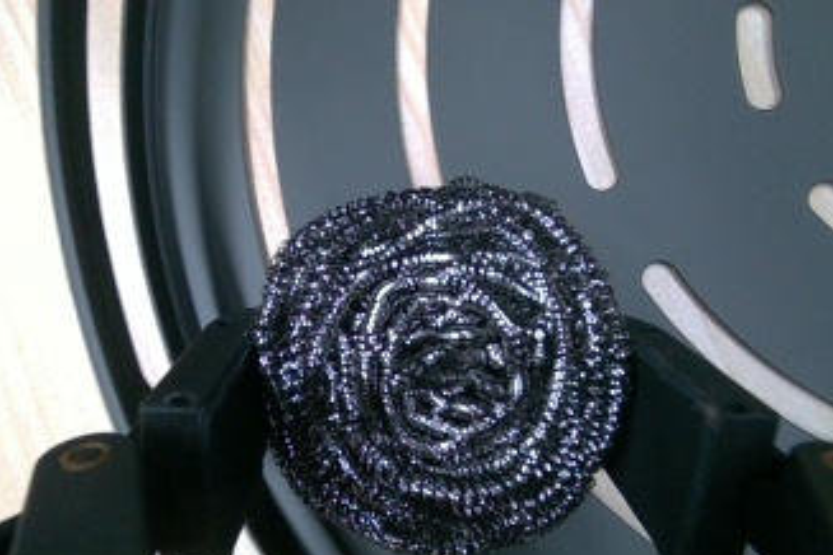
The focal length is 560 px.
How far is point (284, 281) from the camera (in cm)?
7.2
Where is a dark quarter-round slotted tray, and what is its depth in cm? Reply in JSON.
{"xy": [706, 120], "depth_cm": 13.0}
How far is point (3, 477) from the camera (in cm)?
14.8
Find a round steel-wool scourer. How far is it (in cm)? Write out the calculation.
Position in the image: (444, 339)
Edge pixels: (267, 406), (625, 334)
Size in pixels = √((625 - 267)² + (406 - 334)²) = 365 px
Actual size ≈ 4.6 cm
Depth = focal length × actual size / size in pixels = 560 × 4.6 / 365 = 7.1 cm
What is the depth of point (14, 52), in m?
0.155
